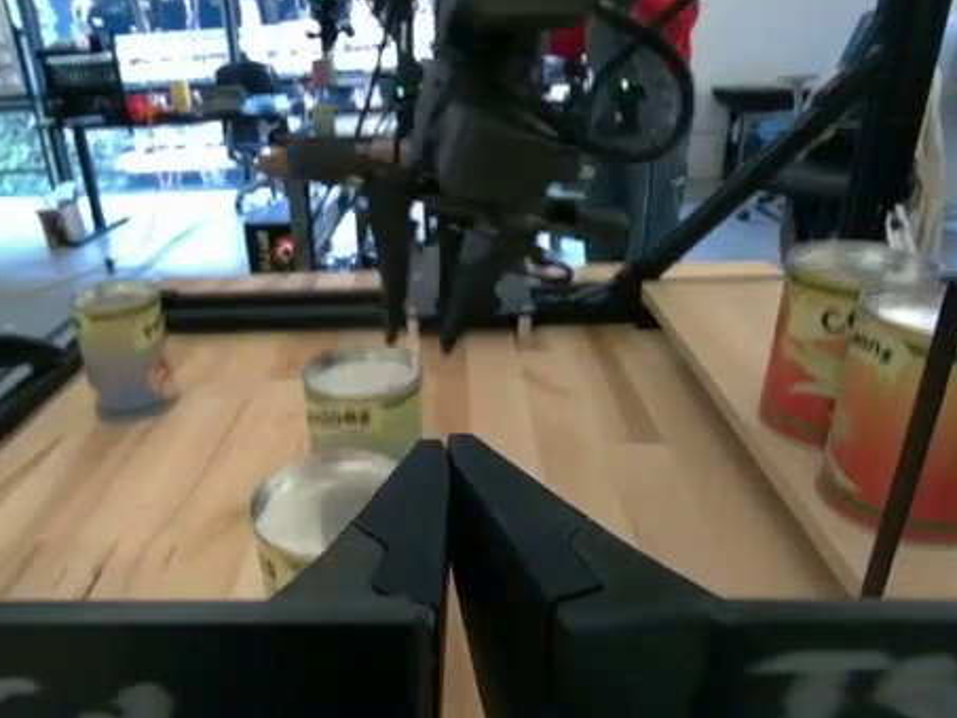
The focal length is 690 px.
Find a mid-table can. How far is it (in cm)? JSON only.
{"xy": [360, 381], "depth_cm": 36.9}
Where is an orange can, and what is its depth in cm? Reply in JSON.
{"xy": [833, 267], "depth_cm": 34.9}
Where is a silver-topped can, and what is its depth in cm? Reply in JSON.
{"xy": [115, 309], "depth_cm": 50.5}
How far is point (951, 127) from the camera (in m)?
3.423
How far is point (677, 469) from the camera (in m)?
0.437
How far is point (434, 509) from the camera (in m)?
0.078
